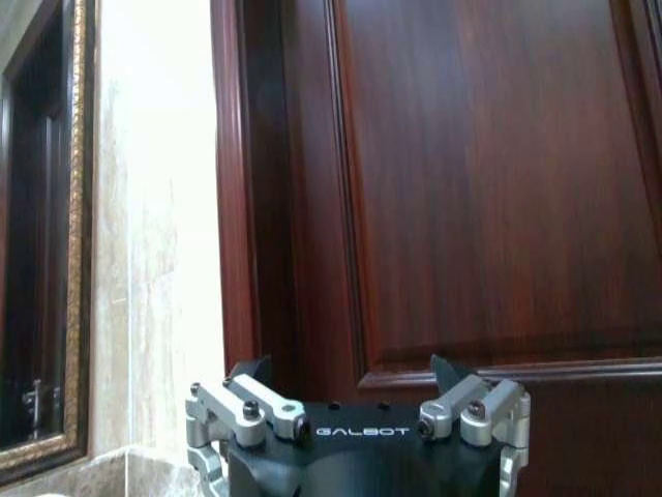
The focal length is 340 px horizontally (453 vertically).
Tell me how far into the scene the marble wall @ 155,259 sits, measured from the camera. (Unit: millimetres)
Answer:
about 796 millimetres
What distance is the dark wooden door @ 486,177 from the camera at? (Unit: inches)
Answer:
about 19.1 inches
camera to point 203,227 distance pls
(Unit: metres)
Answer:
about 0.703 metres
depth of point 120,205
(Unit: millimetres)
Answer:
about 882 millimetres
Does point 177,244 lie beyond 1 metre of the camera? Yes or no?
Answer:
no
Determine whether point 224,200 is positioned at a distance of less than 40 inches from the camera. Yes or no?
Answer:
yes
